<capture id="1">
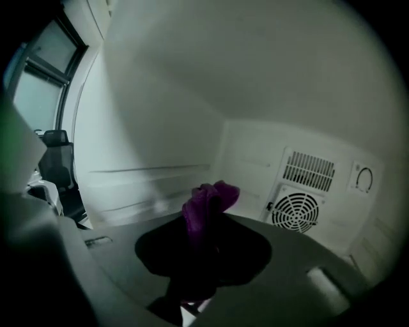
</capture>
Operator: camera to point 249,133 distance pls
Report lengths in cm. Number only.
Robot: 15
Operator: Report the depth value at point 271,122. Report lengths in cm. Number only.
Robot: 12
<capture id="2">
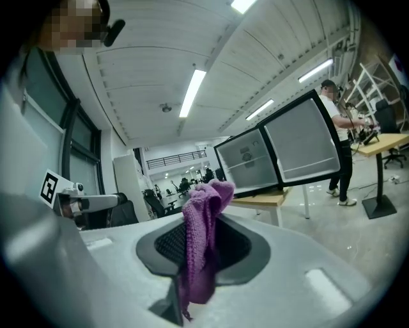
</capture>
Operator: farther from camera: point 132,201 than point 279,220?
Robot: yes
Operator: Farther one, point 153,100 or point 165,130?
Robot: point 165,130
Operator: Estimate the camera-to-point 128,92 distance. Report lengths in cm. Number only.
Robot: 128
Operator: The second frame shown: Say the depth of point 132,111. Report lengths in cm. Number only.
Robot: 174
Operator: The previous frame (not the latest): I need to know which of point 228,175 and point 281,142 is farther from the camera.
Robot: point 228,175
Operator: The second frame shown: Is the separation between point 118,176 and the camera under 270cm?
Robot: yes
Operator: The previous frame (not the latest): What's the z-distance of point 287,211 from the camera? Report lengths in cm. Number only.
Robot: 11
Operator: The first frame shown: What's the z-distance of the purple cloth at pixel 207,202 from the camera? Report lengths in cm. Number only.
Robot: 8
